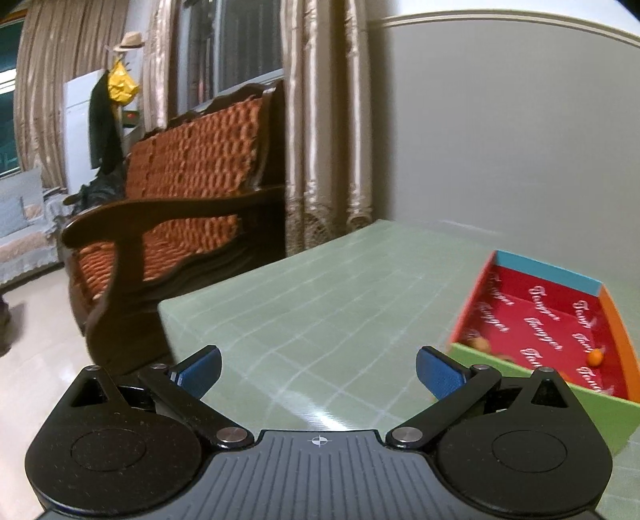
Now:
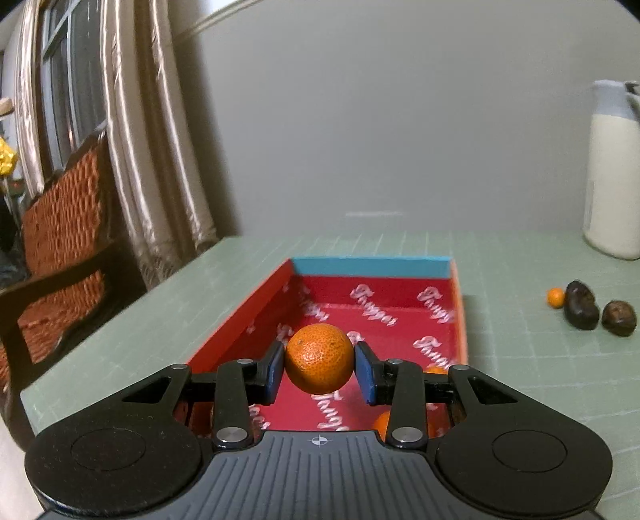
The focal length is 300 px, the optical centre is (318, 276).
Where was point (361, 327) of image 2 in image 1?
[538, 316]
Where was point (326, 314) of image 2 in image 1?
[510, 301]
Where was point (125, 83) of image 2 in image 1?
[318, 48]
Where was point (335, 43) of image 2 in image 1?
[518, 82]
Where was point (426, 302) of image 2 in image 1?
[577, 311]
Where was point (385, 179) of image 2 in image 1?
[536, 210]
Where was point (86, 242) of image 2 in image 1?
[224, 183]
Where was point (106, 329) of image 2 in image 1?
[282, 264]
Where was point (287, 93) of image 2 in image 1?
[470, 110]
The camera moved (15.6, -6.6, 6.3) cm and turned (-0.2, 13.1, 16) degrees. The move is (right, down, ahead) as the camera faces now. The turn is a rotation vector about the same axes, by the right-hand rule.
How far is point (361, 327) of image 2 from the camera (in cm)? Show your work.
Match in image 1: (538, 316)
Lens distortion: too large to triangulate
Estimated depth ~ 27.7 cm
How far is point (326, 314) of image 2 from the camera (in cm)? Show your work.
Match in image 1: (510, 301)
Lens distortion: too large to triangulate
Estimated depth ~ 30.6 cm
